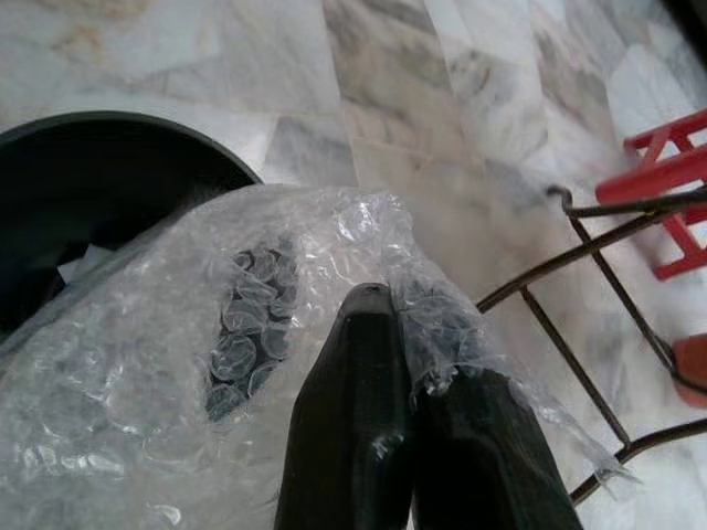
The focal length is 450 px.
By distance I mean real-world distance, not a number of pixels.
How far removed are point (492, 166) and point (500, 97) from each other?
0.688 ft

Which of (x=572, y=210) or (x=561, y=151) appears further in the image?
(x=561, y=151)

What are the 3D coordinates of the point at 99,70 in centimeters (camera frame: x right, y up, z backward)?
(-39.6, 30.6, -69.3)

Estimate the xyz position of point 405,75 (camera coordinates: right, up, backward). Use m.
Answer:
(0.113, 0.425, -0.992)

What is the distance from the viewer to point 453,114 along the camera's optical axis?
1.034 m

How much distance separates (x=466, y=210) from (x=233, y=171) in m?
0.652

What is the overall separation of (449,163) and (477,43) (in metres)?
0.382

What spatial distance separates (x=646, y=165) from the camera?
120.4 centimetres

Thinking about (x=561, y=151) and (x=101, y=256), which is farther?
(x=561, y=151)

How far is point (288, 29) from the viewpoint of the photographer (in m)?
0.878

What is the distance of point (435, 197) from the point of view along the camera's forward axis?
3.118 feet

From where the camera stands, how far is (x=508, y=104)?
1136mm

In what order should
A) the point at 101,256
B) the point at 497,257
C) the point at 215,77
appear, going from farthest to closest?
the point at 497,257 > the point at 215,77 > the point at 101,256

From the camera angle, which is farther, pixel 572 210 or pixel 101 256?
pixel 572 210

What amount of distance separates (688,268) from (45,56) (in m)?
1.514

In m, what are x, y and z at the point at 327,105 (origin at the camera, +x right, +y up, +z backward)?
(-0.054, 0.317, -0.878)

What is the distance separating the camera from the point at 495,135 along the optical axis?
1084 mm

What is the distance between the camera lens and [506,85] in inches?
45.19

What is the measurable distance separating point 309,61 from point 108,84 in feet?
1.214

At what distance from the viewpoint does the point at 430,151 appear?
3.195 feet

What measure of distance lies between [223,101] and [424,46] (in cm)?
51.9

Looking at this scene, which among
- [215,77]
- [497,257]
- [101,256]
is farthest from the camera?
[497,257]

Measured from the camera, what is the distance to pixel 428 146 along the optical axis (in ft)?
3.195
